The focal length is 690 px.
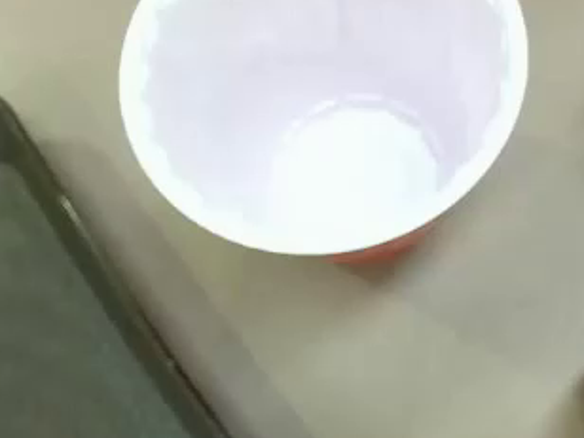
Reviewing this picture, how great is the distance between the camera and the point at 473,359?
0.239 m

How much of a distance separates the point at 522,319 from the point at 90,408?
0.531ft

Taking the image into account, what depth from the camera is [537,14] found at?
0.891 ft

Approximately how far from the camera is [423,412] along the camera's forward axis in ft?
0.775

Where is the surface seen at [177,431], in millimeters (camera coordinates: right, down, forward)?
(-41, 75, 233)

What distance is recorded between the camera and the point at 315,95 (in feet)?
0.799

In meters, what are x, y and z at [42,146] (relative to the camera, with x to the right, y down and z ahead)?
(-0.103, -0.030, 0.271)

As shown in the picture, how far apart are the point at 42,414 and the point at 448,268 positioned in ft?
0.527

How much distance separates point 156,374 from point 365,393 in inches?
2.92

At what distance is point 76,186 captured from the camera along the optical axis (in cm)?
26.5

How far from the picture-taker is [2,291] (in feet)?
0.821

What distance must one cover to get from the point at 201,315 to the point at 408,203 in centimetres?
8.5

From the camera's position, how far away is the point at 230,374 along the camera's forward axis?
0.244 metres

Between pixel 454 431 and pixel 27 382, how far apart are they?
159mm

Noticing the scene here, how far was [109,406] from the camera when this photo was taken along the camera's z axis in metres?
0.237

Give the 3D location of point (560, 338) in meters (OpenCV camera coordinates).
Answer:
(0.100, 0.044, 0.240)

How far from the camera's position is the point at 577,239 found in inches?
9.77

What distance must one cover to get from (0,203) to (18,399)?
0.254ft
